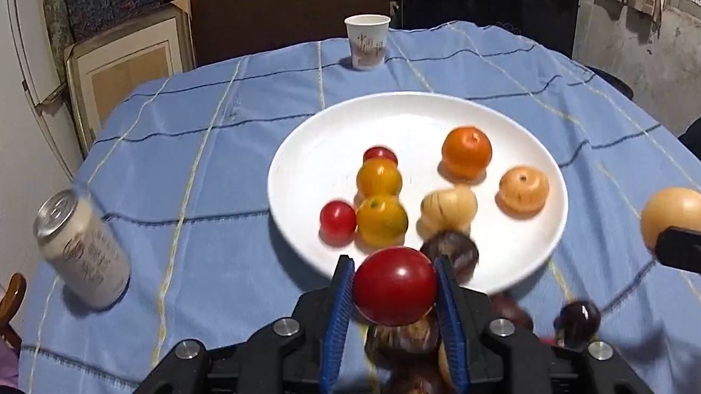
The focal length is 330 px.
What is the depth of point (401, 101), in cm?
36.6
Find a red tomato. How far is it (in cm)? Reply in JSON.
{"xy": [396, 282], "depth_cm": 10.6}
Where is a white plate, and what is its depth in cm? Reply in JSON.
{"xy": [315, 166], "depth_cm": 30.2}
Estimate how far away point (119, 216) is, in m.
0.254
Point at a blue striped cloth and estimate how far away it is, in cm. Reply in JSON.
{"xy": [175, 168], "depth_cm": 32.0}
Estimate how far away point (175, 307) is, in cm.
19.9
